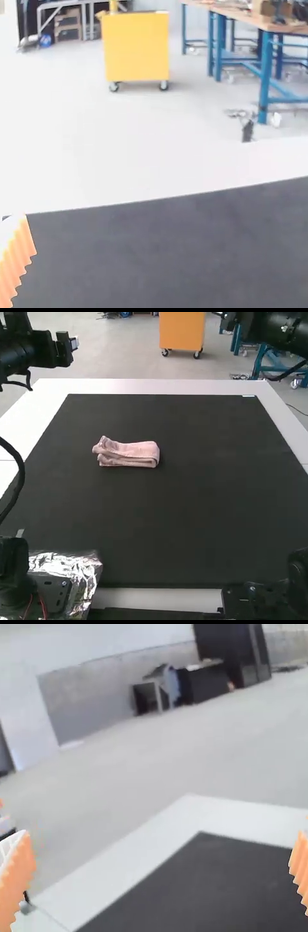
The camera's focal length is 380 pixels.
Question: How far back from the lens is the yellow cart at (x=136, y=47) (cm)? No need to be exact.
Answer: 390 centimetres from the camera.

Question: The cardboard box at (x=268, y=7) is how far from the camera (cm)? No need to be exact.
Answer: The camera is 305 centimetres from the cardboard box at (x=268, y=7).

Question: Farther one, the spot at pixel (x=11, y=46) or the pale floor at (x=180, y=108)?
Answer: That would be the spot at pixel (x=11, y=46).

